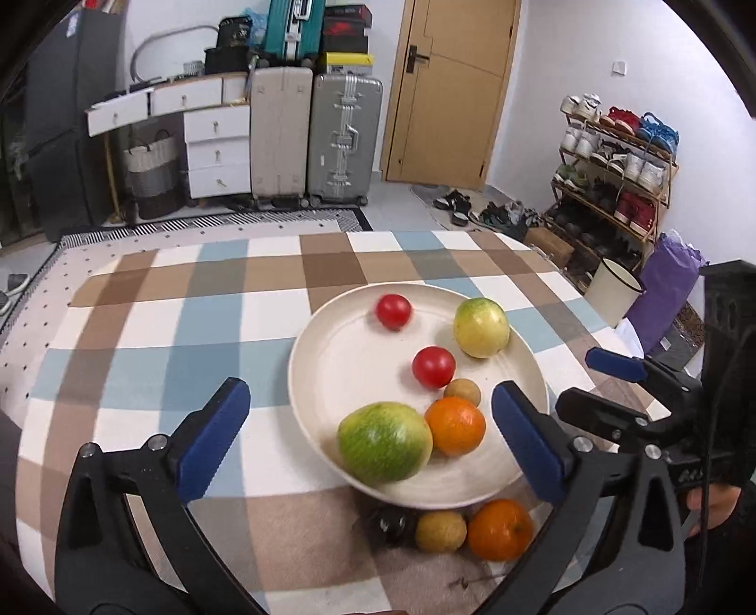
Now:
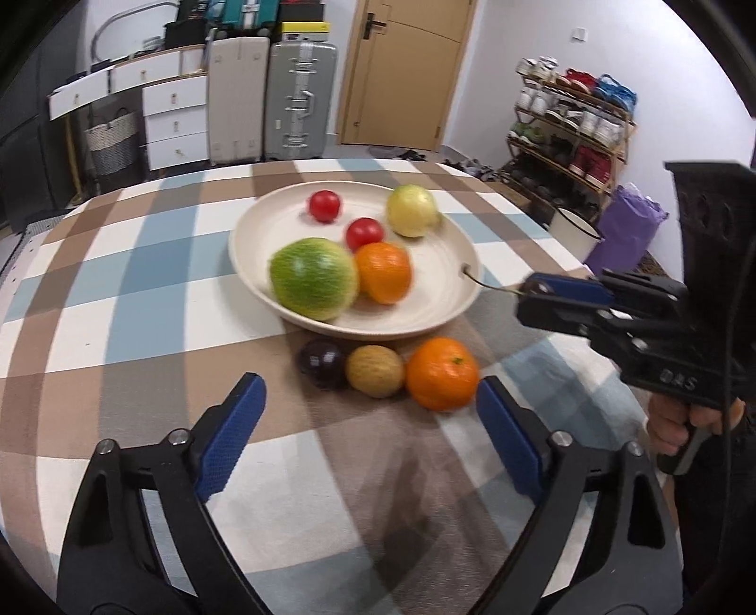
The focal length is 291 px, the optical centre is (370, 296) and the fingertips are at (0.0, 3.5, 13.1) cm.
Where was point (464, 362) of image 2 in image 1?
[523, 531]
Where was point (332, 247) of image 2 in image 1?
[407, 414]
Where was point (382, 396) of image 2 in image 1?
[445, 551]
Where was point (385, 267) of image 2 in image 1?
[458, 425]
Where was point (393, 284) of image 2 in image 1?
[465, 441]
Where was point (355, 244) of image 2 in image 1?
[424, 378]
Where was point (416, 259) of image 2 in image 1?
[484, 388]
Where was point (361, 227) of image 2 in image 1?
[431, 359]
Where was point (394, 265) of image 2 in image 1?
[466, 423]
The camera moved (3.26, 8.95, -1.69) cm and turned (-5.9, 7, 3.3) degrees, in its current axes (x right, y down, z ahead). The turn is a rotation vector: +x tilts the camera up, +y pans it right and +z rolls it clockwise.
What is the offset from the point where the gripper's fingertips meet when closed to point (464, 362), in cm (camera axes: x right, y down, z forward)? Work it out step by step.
In image 1: (523, 531)
Lens distortion: too large to triangulate
Estimated depth: about 16.5 cm
Right of the camera: about 5.6 cm
Down from the camera: about 3.9 cm
From the fingertips = (right, down, depth) - fingertips = (5.6, 3.9, 16.5) - (0.0, 3.5, 13.1) = (5.6, 0.4, 3.4) cm
Between the fingers? no
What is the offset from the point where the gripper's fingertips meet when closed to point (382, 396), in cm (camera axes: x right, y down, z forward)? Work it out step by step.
In image 1: (445, 551)
Lens distortion: too large to triangulate
Estimated depth: about 16.8 cm
Right of the camera: about 0.7 cm
Down from the camera: about 6.0 cm
From the fingertips = (right, down, depth) - fingertips = (0.7, 6.0, 16.8) - (0.0, 3.5, 13.1) = (0.7, 2.5, 3.7) cm
Between the fingers? no
